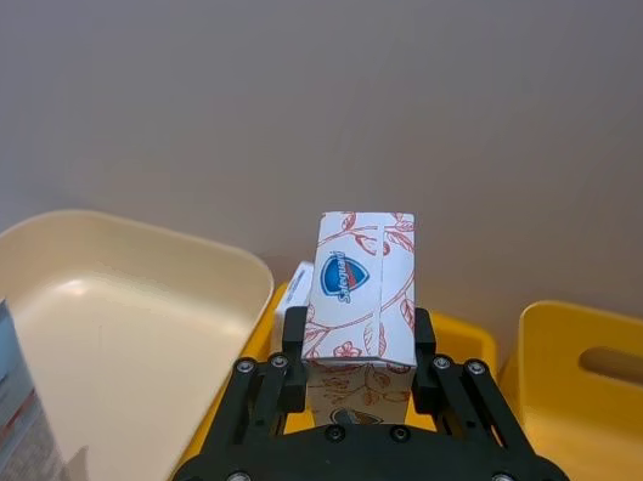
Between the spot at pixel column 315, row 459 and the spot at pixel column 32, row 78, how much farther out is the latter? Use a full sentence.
Along the optical axis, the spot at pixel column 32, row 78 is offset behind the spot at pixel column 315, row 459 by 11 inches.
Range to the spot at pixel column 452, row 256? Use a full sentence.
The estimated depth of the spot at pixel column 452, row 256 from the camera is 14 inches.
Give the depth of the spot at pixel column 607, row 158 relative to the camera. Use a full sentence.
The spot at pixel column 607, row 158 sits 11 inches from the camera.
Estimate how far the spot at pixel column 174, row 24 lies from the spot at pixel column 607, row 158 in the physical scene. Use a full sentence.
The spot at pixel column 607, row 158 and the spot at pixel column 174, row 24 are 12 inches apart.
